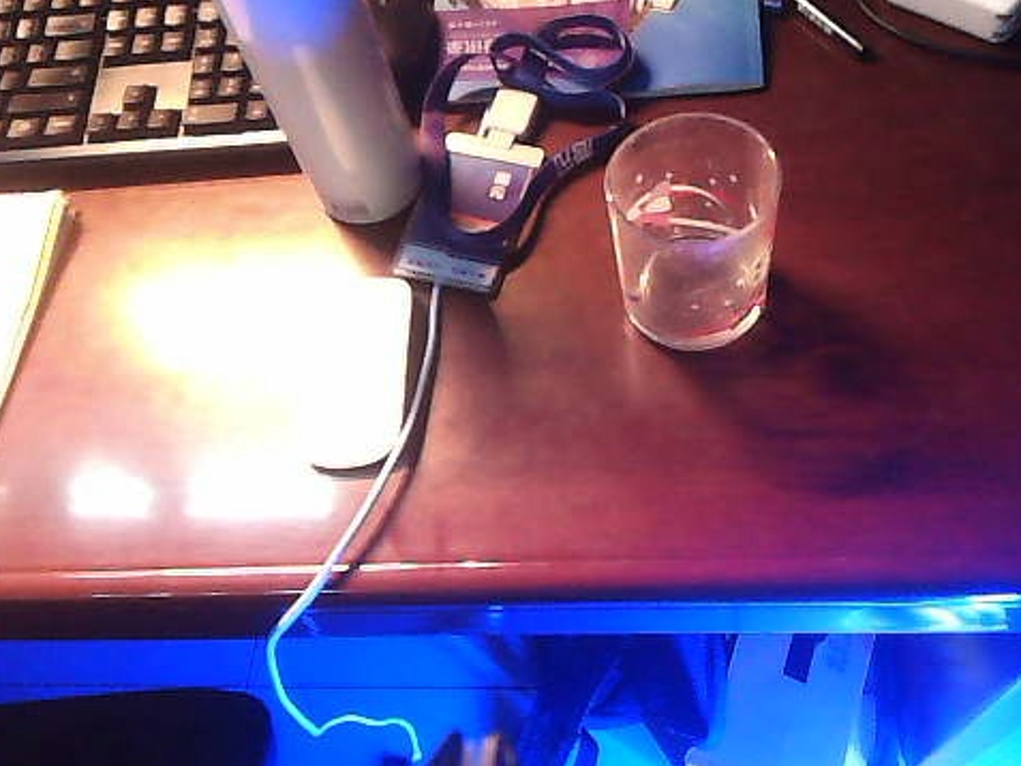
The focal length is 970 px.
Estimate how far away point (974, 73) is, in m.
0.571
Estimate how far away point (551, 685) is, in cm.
118.9
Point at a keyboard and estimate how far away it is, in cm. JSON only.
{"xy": [52, 65], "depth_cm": 62.0}
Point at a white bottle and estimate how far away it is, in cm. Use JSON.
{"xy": [302, 48], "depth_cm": 46.0}
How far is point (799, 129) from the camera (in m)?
0.565
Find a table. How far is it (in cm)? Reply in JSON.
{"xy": [897, 424], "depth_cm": 46.2}
